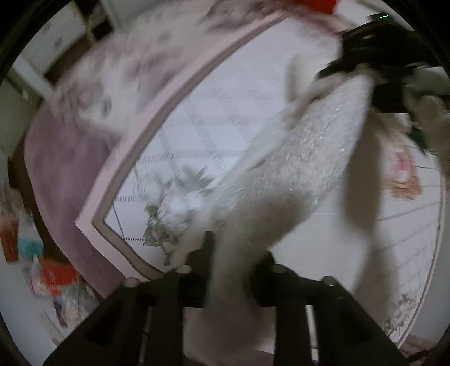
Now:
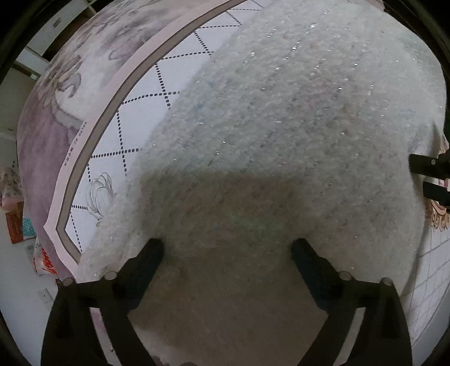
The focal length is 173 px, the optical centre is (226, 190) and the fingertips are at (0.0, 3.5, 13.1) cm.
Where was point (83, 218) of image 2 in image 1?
[128, 207]
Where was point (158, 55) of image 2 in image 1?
[188, 88]
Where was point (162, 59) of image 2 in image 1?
[192, 93]
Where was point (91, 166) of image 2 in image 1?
[138, 168]
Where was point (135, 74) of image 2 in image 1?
[170, 103]
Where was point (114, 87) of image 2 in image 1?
[151, 112]
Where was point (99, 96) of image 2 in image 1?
[137, 119]
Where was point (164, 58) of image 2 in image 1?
[194, 92]
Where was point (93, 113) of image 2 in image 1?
[134, 131]
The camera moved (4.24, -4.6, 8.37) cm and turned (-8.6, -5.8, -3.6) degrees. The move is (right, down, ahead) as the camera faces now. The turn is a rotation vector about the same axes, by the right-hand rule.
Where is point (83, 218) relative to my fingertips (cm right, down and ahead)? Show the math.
Same point in image 1: (128, 207)
Lens distortion: too large to triangulate
Depth ≈ 13.6 cm
Right of the camera ≈ -15.3 cm
Down from the camera ≈ 3.0 cm
Offset = (right, down, depth) − fingertips = (-15.3, 3.0, 13.6) − (0.0, 3.5, 13.1) = (-15.3, -0.5, 0.5) cm
Between the fingers? no
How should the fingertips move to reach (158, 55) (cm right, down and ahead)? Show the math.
Same point in image 1: (188, 88)
Lens distortion: too large to triangulate
Depth ≈ 13.7 cm
Right of the camera ≈ -7.5 cm
Down from the camera ≈ -14.9 cm
Offset = (right, down, depth) − fingertips = (-7.5, -14.9, 13.7) − (0.0, 3.5, 13.1) = (-7.5, -18.4, 0.6) cm
Between the fingers? no
